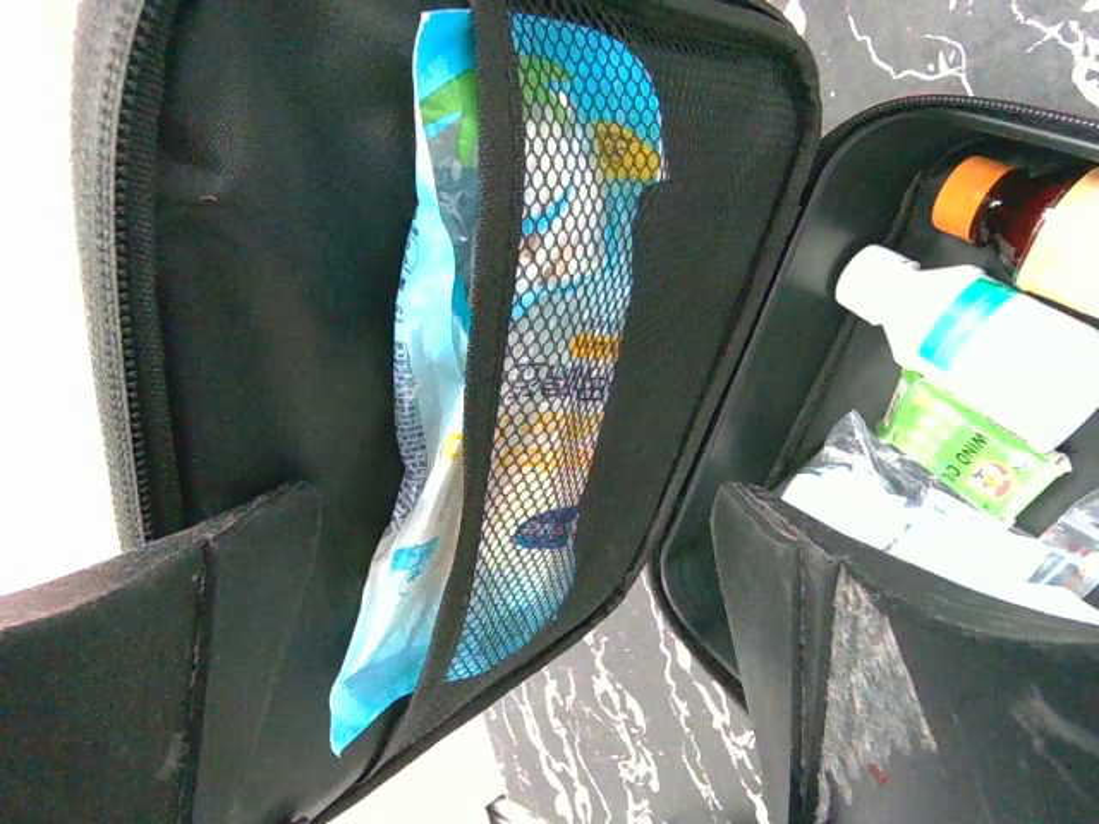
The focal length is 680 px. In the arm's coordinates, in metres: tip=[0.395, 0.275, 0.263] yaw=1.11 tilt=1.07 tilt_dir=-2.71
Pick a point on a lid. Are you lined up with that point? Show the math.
Lid: pixel (974, 175)
Where the gripper would land if lowered vertically: (932, 375)
Error right in the picture ≈ -0.002 m
Error up in the picture ≈ 0.074 m
Picture right, in the arm's axes = (cos(yaw), sin(yaw)) = (cos(1.11), sin(1.11)) = (0.445, 0.896)
Picture up, in the arm's axes = (-sin(yaw), cos(yaw)) = (-0.896, 0.445)
Move = error right × picture right + error up × picture up = -0.002 × (0.445, 0.896) + 0.074 × (-0.896, 0.445) = (-0.067, 0.031) m
New position = tip + move = (0.395, 0.275) + (-0.067, 0.031) = (0.328, 0.306) m
Length of the move = √((-0.067)² + 0.031²) = 0.074 m
Lined up (within 0.02 m)? 0.074 ≥ 0.02, so no
